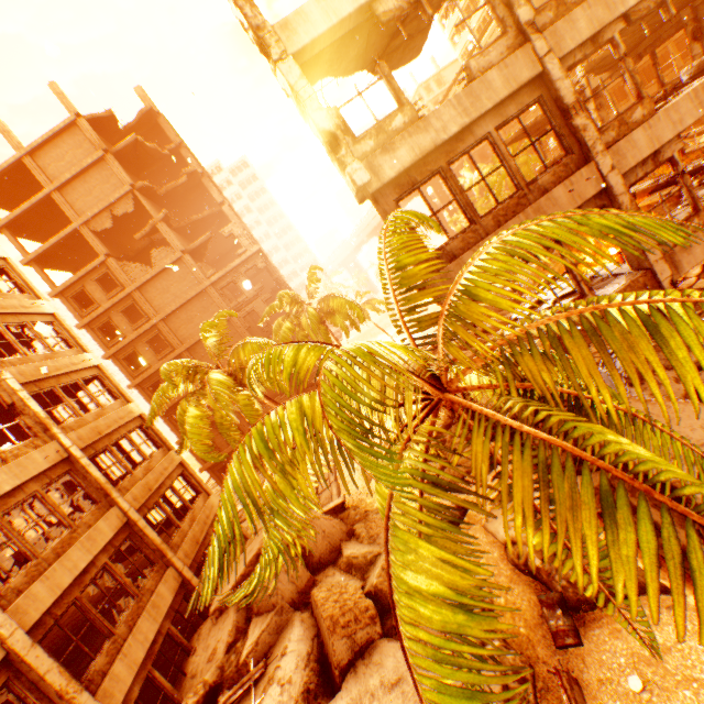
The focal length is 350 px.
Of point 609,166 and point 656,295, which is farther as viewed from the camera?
point 609,166

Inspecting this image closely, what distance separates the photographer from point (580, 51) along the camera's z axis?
810cm

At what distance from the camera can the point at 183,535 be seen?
574 inches

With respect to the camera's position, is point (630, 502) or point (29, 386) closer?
point (630, 502)

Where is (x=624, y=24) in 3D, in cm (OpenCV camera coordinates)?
(628, -755, 812)

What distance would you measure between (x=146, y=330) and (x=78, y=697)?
25672 mm

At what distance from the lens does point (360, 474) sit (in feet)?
59.3

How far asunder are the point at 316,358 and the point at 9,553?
71.6 metres

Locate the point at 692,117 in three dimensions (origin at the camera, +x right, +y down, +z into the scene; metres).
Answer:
(8.16, -5.63, 8.44)

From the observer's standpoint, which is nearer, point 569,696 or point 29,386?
point 569,696

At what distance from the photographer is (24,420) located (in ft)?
38.2

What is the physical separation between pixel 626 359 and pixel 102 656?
13470 mm

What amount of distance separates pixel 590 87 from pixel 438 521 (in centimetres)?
2462

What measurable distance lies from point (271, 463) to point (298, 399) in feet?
2.15

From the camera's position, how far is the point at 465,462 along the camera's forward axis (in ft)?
42.4

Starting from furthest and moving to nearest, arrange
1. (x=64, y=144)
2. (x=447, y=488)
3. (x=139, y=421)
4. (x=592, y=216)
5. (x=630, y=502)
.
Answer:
1. (x=64, y=144)
2. (x=139, y=421)
3. (x=630, y=502)
4. (x=447, y=488)
5. (x=592, y=216)

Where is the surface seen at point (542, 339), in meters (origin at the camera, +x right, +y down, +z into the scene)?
(1.80, -0.12, 3.31)

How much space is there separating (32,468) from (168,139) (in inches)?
1420

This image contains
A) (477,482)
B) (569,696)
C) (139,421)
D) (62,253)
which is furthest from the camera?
(62,253)

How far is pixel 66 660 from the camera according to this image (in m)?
11.6

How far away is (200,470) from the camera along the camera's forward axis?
3088cm

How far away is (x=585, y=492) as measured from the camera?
7.43 feet

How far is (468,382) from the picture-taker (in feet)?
18.1
